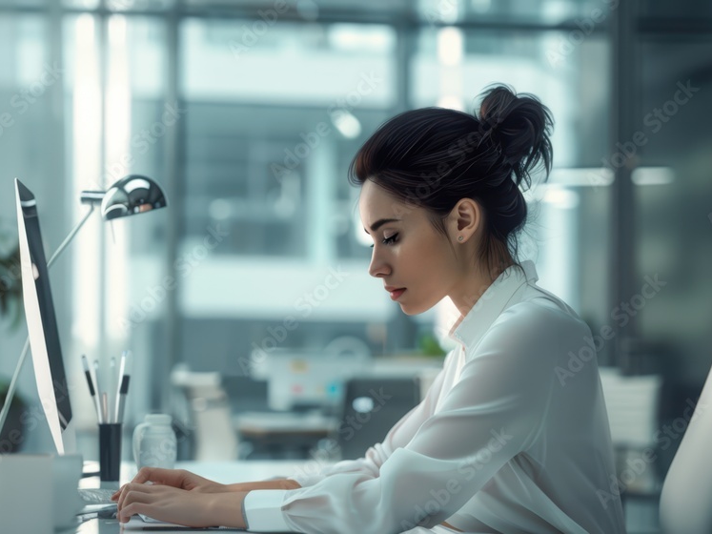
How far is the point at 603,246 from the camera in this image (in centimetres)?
564

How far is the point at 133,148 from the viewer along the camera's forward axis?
565 centimetres

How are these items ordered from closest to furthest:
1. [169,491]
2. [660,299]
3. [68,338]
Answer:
[169,491], [68,338], [660,299]

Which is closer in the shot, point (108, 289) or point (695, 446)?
point (695, 446)

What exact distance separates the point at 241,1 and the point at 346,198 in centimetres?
146

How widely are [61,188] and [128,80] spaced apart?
160 cm

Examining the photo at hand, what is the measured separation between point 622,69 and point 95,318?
3.55m

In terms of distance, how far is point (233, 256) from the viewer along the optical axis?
19.2ft

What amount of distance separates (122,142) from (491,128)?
14.9 feet

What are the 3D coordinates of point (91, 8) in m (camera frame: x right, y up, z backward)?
(-1.65, 1.62, -5.65)

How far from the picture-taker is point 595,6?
581cm

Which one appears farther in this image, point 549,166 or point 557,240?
point 557,240

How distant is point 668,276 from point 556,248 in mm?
845

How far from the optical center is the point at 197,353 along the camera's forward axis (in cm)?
578

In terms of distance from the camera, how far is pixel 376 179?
1.42 metres

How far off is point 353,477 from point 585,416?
0.36m

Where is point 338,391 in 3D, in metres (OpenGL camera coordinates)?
(-0.11, -0.77, -5.55)

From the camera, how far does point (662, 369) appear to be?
5.26m

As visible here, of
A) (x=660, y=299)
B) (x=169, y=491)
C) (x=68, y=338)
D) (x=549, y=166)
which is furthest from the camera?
(x=660, y=299)

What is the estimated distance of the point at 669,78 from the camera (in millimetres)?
5409

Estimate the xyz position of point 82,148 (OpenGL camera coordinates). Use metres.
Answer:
(-1.62, 0.70, -5.34)

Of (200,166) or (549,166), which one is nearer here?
(549,166)

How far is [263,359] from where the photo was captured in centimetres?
582
